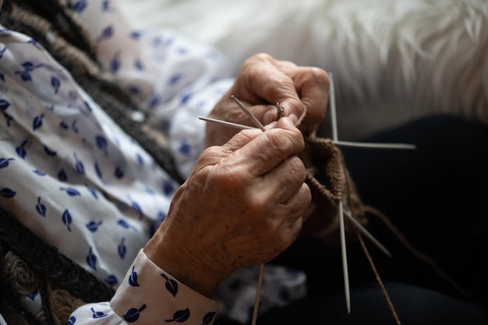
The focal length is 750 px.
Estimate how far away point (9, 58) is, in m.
0.596
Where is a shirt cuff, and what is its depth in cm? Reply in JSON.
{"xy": [159, 298], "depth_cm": 52.9}
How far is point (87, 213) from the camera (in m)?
0.606
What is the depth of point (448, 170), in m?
0.688
